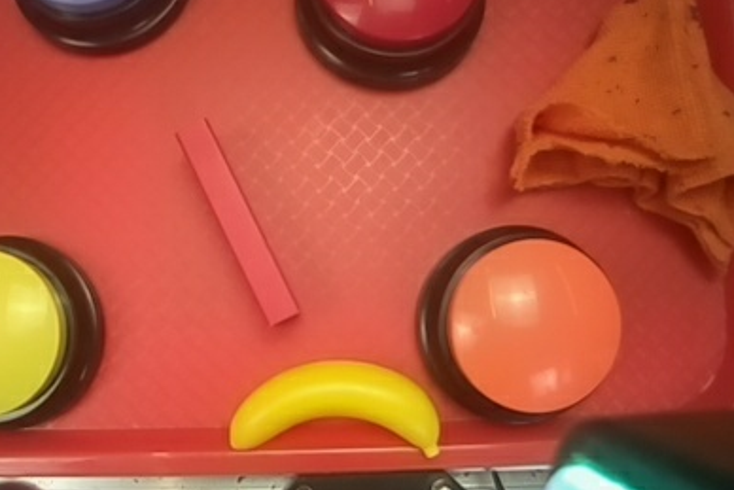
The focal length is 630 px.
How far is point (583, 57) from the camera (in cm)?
29.1
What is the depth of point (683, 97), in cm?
27.6
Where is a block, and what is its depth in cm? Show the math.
Position in the image: (239, 224)
Edge pixels: (191, 128), (285, 320)
Span in the image = sqrt((285 - 191)^2 + (320 - 128)^2) = 214 px
True span: about 10.0 cm
Distance from the camera = focal length * true span / span in the image = 630 * 10.0 / 214 = 29.4 cm
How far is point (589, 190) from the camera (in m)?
0.313
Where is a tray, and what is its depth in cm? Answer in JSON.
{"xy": [362, 140], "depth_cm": 31.2}
